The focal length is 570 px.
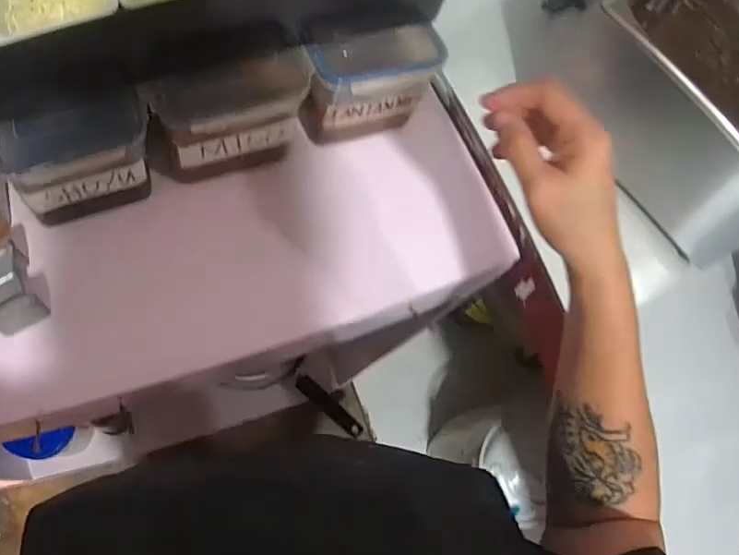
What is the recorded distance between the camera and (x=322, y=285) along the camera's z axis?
49.5cm

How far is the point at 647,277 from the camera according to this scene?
0.593 metres

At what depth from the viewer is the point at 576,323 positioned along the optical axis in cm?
33.4

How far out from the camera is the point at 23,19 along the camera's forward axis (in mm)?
316

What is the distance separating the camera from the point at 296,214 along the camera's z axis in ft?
1.681

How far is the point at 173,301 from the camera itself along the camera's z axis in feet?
1.498

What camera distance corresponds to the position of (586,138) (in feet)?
0.950

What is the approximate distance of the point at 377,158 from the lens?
1.807 ft

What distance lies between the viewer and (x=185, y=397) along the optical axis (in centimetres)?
108.6
